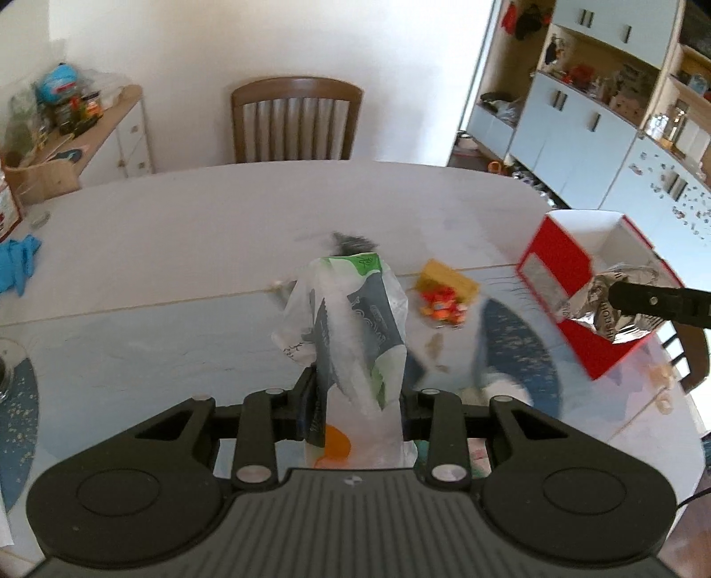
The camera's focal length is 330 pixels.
Query: Is the distance from the camera to the silver foil bag at x=601, y=305 greater than the distance to the white plastic packet at x=350, y=329? Answer yes or no.
Result: yes
Query: Estimate the camera's range to the small orange toy at x=444, y=307. (in inches)
Result: It's about 14.3 in away.
Query: Which is further off, the white table at x=156, y=249 or point x=316, y=345?
Result: The white table at x=156, y=249, it's more distant.
Query: is point x=121, y=347 nearer to camera compared to point x=469, y=319
Answer yes or no.
Result: yes
Query: Distance of the yellow block at x=448, y=277 from camera < 30 in? Answer yes or no.
Result: yes
Query: Which is the more distant of point x=381, y=66 and point x=362, y=153?
Result: My answer is point x=362, y=153.
Query: Could you work out the distance between point x=469, y=319 and the white table at x=156, y=249 in inches?
Result: About 16.1 in, straight-line.
Query: Check: point x=265, y=472 nearer than 1 in to camera? Answer yes or no.
Result: no
